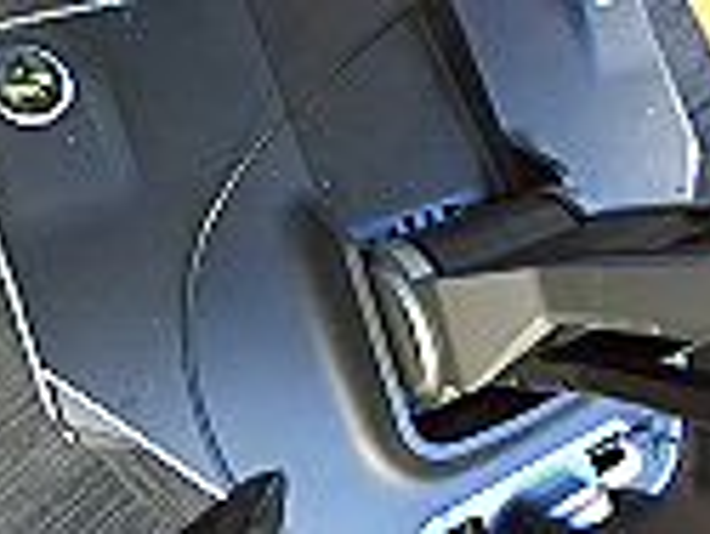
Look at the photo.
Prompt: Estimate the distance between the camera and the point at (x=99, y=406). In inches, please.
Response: It's roughly 13 inches from the lens.

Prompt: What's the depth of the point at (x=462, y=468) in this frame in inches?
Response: Looks like 16 inches.

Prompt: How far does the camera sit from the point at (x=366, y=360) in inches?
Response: It's about 15 inches away.

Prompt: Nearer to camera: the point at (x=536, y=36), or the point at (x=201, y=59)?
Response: The point at (x=201, y=59), I think.

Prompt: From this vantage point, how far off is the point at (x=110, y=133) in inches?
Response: About 14 inches.

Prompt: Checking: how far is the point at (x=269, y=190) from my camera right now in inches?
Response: Roughly 16 inches.

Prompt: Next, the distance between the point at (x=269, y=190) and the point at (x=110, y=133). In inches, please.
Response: Somewhere around 5 inches.

